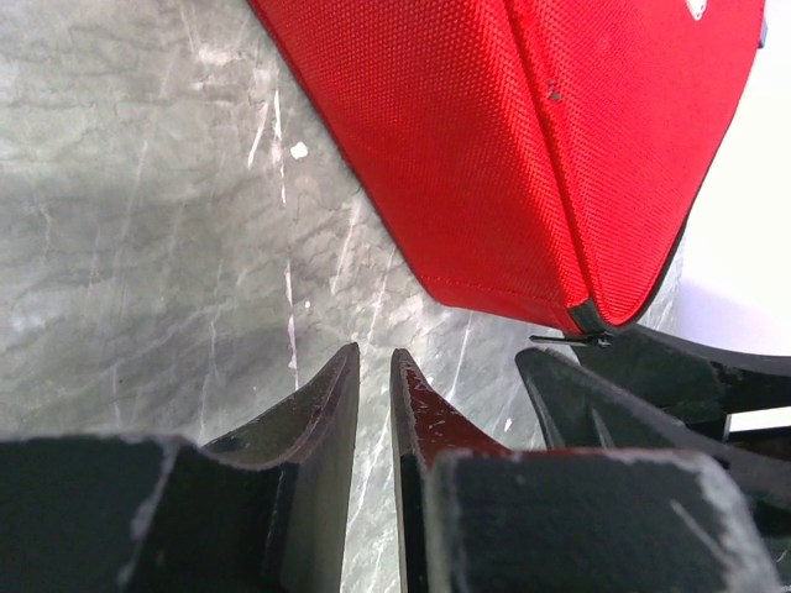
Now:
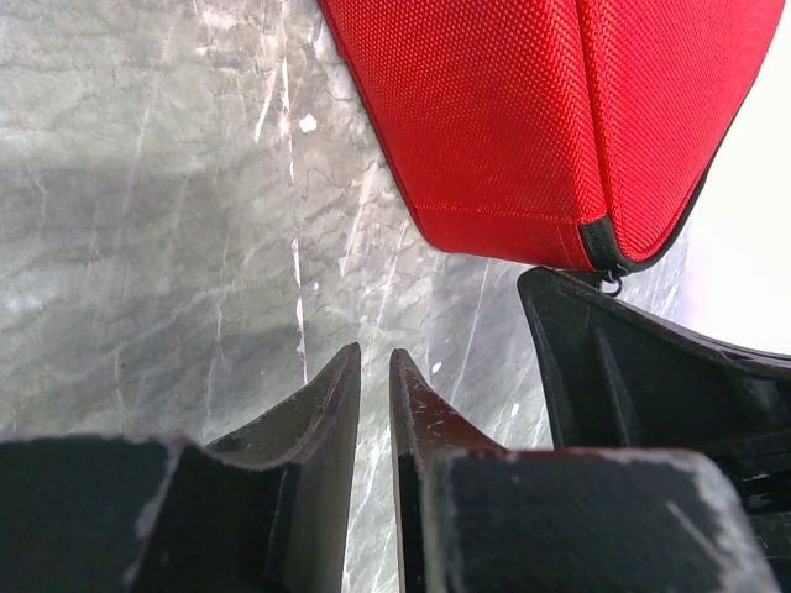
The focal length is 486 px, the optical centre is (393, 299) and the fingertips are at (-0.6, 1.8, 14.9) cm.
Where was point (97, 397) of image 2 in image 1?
[95, 411]
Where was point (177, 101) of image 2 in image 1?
[174, 133]
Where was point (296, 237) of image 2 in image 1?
[287, 258]
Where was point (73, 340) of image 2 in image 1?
[74, 357]
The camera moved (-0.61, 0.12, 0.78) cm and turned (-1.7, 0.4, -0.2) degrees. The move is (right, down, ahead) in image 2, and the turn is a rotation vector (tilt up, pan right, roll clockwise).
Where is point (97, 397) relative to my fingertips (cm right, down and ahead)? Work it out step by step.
Same point in image 1: (95, 411)
Lens distortion: small
Corrected for the turn = (95, 411) rotated by (1.7, -0.4, 0.2) degrees = (92, 395)
Parallax in x = 92 − 97 = -5 px, too small to triangulate
Depth ≈ 14.1 cm
Right of the camera = (x − centre x) × depth / focal length = (97 − 393) × 14.1 / 486 = -8.6 cm
Down from the camera = (y − centre y) × depth / focal length = (397 − 299) × 14.1 / 486 = 2.8 cm
From the fingertips = (right, down, depth) − fingertips = (-8.6, 2.8, 14.1) − (-0.6, 1.8, 14.9) = (-8.0, 1.0, -0.8) cm
If I closed now, would that point be between the fingertips? no
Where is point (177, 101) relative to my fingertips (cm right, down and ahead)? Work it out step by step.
Same point in image 1: (174, 133)
Lens distortion: small
Corrected for the turn = (174, 133) rotated by (1.7, -0.4, 0.2) degrees = (168, 115)
Parallax in y = 115 − 101 = 14 px
Pixels from centre = 115 − 299 = -184 px
Depth = (focal length × move down − pixels from centre × move ahead) / parallax = (486 × 0.12 − (-184) × 0.78) / 14 = (58.32 − (-143.52)) / 14 = 201.84 / 14 = 14.4 cm
Right of the camera = (x − centre x) × depth / focal length = (177 − 393) × 14.4 / 486 = -6.4 cm
Down from the camera = (y − centre y) × depth / focal length = (101 − 299) × 14.4 / 486 = -5.9 cm
From the fingertips = (right, down, depth) − fingertips = (-6.4, -5.9, 14.4) − (-0.6, 1.8, 14.9) = (-5.8, -7.7, -0.5) cm
If I closed now, would that point be between the fingertips? no
